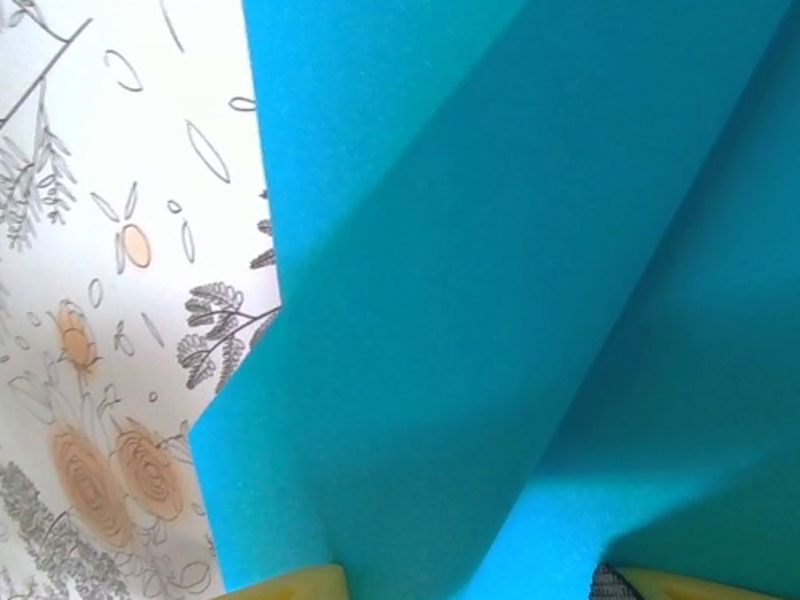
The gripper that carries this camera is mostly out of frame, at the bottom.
the creased bright cyan-blue paper sheet at <770, 419> position wrt fingertips - 32 mm right, 35 mm up, 9 mm back
